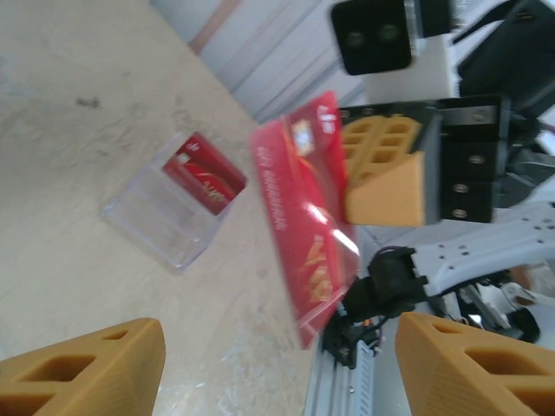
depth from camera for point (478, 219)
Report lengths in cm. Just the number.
18.5
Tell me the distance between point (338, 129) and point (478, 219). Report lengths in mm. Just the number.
113
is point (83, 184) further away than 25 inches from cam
No.
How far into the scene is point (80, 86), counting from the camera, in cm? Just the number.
40.6
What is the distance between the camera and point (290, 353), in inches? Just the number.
17.1
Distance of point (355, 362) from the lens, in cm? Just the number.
51.8
